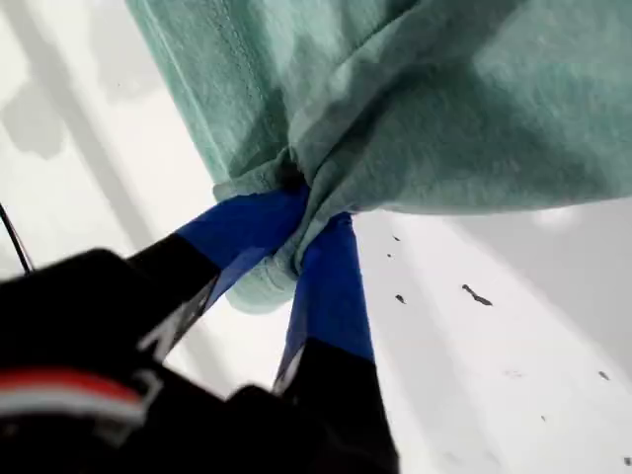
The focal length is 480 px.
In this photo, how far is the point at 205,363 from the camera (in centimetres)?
31.9

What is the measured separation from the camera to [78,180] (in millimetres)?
267

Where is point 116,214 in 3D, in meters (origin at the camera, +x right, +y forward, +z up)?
(-0.109, 0.269, 0.012)

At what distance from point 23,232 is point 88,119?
0.168 m

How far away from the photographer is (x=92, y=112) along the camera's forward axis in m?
0.224

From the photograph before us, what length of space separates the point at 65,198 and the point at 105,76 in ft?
0.368

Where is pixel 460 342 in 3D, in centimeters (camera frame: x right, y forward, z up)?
(5.7, 18.6, -4.0)

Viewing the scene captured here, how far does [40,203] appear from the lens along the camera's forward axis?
0.309 meters

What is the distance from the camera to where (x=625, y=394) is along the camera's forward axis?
0.161m

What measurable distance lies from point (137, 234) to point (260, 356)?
97mm

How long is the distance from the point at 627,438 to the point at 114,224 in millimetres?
259

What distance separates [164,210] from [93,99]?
2.32 inches

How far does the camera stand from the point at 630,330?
0.146 m

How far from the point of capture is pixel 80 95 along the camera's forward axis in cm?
22.1

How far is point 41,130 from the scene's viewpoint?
0.842ft

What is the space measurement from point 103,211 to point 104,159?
43mm

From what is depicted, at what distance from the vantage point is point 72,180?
0.887ft

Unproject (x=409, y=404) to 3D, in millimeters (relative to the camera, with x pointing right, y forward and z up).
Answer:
(45, 226, -78)
